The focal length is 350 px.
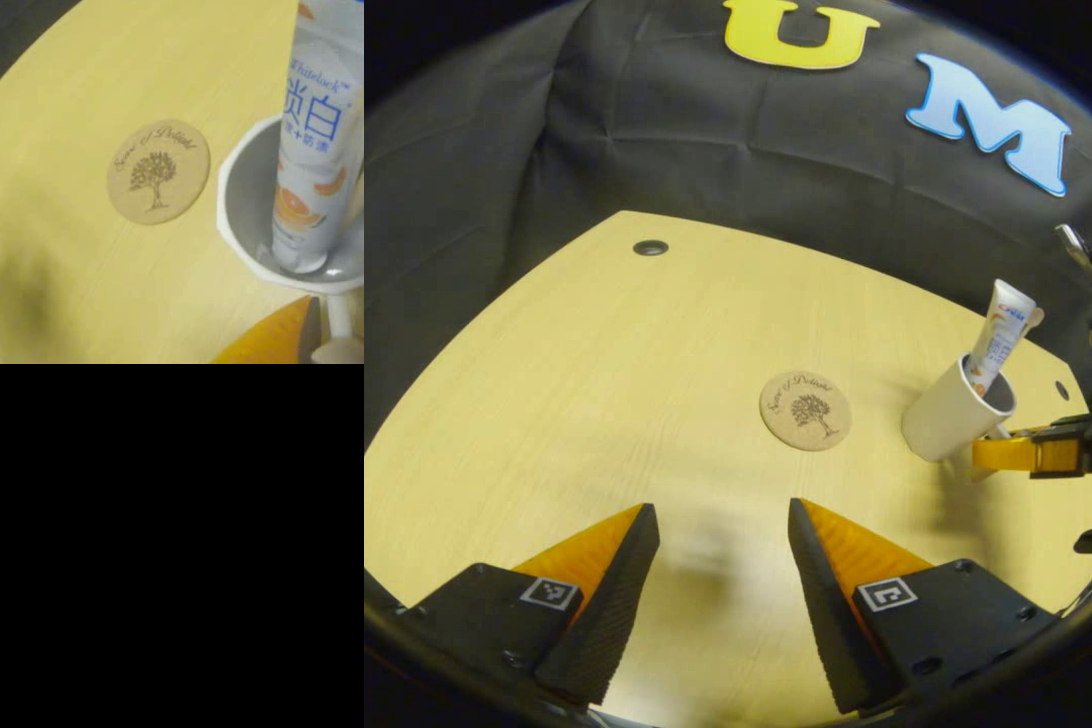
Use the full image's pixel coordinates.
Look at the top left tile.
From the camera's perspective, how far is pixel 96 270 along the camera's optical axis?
257mm

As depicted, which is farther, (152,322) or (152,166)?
(152,166)

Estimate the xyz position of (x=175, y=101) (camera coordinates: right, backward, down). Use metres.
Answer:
(-0.009, -0.293, -0.078)

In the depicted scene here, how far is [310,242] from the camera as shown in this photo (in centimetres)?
12.9

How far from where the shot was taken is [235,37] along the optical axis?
0.30 metres

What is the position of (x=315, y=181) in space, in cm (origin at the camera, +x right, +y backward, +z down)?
(4.3, -10.2, 0.0)

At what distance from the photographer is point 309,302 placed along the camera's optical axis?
5.13 inches

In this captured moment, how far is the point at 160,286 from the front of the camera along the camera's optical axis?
0.746ft

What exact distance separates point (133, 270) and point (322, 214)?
0.17 m

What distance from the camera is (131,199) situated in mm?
266

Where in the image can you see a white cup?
(254, 253)

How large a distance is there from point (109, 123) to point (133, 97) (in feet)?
0.12

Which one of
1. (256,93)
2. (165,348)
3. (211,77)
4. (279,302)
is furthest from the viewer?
(211,77)

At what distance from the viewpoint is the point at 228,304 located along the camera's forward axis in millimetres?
201

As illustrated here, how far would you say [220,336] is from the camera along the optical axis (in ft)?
0.64

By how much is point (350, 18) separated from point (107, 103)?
0.973 ft

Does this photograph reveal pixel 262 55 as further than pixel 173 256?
Yes

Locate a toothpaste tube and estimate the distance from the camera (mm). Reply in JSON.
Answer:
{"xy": [349, 74], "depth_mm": 71}

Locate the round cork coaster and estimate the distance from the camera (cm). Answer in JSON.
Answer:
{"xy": [158, 171], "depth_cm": 26.4}

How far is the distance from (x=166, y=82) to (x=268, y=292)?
224mm
